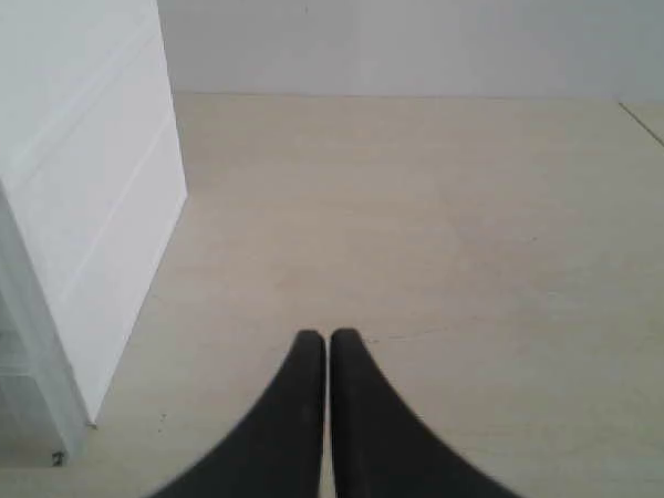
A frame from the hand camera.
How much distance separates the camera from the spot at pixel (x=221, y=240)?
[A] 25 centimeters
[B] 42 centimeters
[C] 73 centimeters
[B]

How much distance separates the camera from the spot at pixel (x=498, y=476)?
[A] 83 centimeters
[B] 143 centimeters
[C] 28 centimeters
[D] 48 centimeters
[C]

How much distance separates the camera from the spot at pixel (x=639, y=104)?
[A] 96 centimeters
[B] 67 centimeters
[B]

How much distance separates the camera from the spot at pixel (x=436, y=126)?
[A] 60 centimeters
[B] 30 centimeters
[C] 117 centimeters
[A]

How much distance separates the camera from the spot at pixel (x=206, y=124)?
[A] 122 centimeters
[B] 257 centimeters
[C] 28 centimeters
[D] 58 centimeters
[D]

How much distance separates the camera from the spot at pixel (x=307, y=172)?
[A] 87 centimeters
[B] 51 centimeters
[B]

